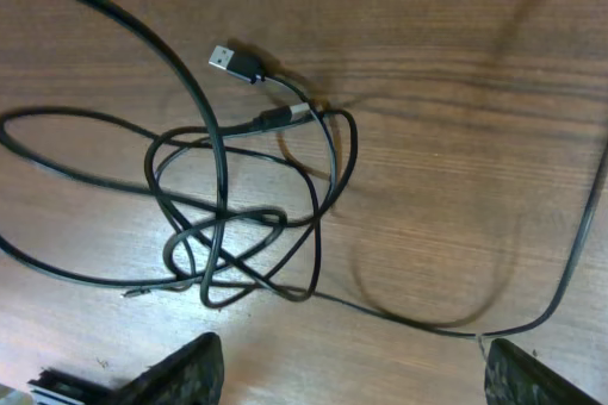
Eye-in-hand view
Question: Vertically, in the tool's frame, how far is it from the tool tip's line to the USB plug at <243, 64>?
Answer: 56 mm up relative to the gripper axis.

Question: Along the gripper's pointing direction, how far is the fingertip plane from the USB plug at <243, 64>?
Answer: Roughly 174 mm.

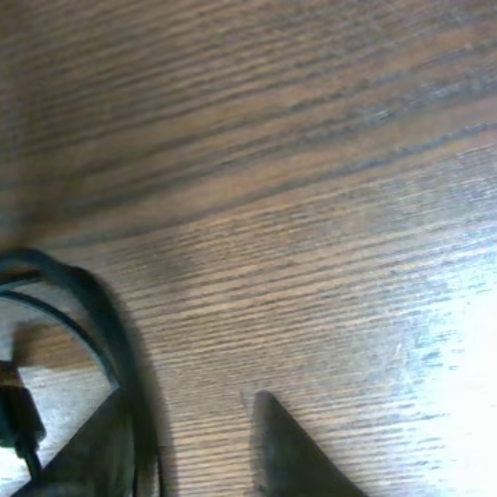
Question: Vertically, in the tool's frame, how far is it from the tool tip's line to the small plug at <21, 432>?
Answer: 40 mm down relative to the gripper axis.

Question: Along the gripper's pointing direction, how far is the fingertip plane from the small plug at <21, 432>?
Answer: Roughly 30 mm.

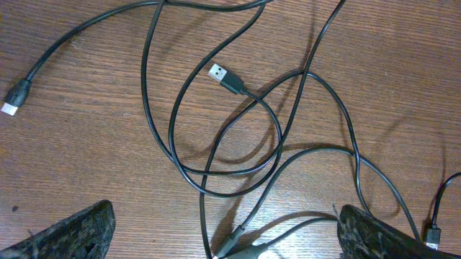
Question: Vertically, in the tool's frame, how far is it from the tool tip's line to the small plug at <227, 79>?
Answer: 27 mm up relative to the gripper axis.

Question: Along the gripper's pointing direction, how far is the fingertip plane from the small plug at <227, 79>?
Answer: Roughly 126 mm.

